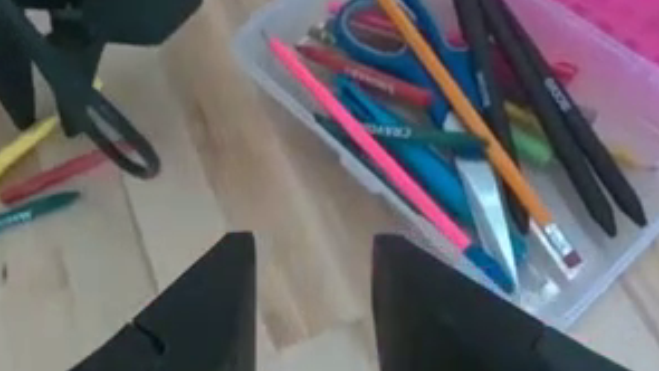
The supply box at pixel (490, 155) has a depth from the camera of 35.7 cm.
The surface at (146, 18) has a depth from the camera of 32.9 cm.
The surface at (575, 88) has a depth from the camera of 38.1 cm.
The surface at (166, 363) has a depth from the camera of 6.6 cm.
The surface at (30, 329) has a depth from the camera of 36.4 cm.
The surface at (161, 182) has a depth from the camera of 39.2 cm.
